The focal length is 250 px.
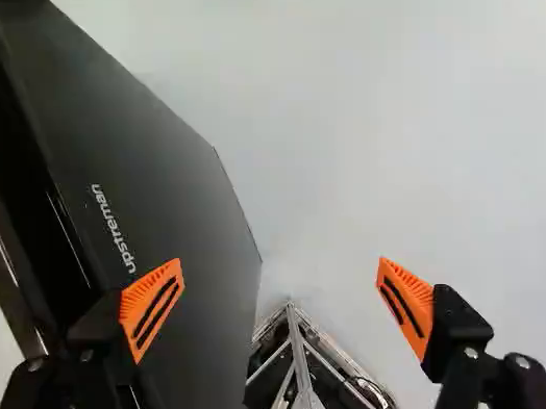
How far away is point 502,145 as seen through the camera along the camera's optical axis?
0.932m

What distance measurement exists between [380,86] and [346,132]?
215 millimetres

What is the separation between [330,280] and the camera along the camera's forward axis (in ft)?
3.059

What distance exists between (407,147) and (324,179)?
33.9 cm

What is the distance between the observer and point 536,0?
3.044 ft

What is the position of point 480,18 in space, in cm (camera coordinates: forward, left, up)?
(92.7, -80.0, 71.9)

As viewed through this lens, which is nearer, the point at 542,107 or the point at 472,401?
the point at 472,401

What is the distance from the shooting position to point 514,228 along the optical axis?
0.937 m

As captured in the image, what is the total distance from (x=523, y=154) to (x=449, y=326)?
1.241 m

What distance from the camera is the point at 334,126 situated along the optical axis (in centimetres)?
92.9

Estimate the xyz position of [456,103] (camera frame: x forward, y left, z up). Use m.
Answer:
(0.930, -0.699, 0.384)

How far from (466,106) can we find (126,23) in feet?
4.270

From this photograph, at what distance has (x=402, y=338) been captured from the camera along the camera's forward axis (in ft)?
3.082

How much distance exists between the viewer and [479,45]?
92.8cm

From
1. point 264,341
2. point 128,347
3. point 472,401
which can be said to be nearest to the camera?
point 472,401

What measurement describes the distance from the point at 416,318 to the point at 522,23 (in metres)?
1.437

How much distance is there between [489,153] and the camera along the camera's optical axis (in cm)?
93.2

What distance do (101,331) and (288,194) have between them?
835 mm

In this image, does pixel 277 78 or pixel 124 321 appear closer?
pixel 124 321

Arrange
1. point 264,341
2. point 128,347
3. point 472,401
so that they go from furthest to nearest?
1. point 264,341
2. point 128,347
3. point 472,401

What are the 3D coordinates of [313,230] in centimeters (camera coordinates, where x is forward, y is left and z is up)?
(93.0, -15.1, -9.9)

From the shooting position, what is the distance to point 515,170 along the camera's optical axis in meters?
0.934

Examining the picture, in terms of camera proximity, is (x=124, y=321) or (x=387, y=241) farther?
(x=387, y=241)
